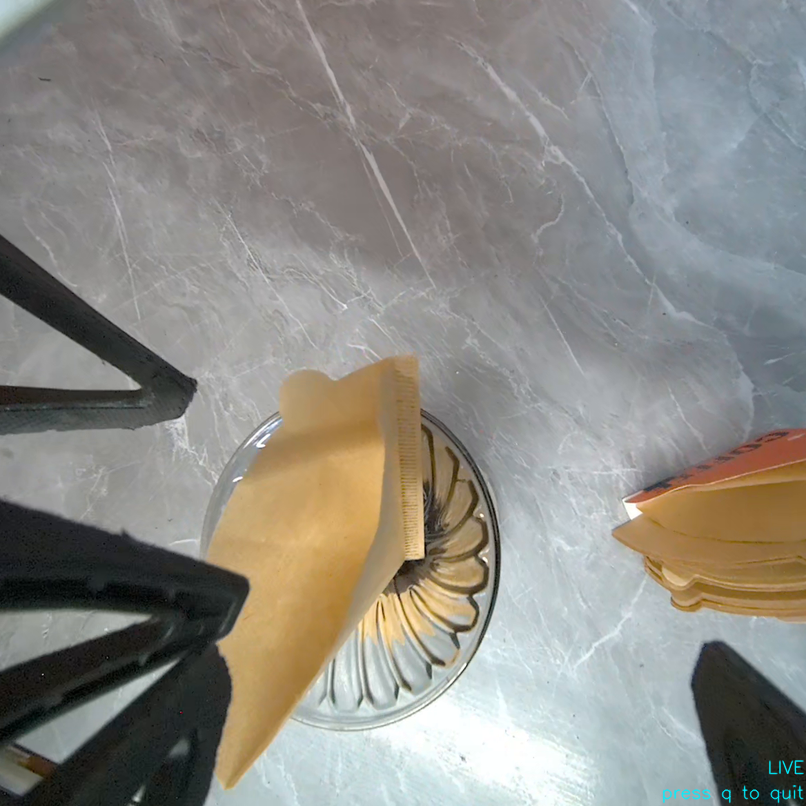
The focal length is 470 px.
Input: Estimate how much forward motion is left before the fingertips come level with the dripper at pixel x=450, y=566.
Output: I'd say 65 mm.
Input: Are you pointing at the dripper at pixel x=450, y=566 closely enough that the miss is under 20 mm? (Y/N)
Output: N
